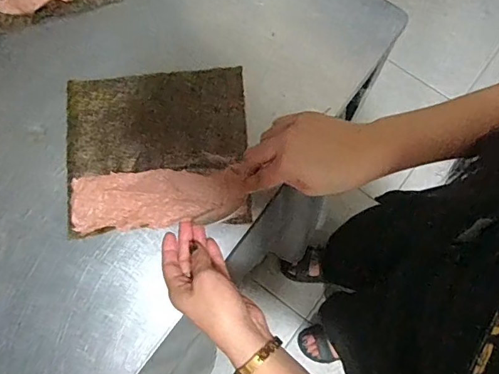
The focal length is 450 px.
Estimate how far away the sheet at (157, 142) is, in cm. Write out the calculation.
Endpoints: (65, 148), (247, 147)
True size ≈ 20.1 cm
Apparent size = √((247 - 65)² + (148 - 147)²) = 182 px
Distance = focal length × true size / apparent size = 450 × 20.1 / 182 = 49.7 cm
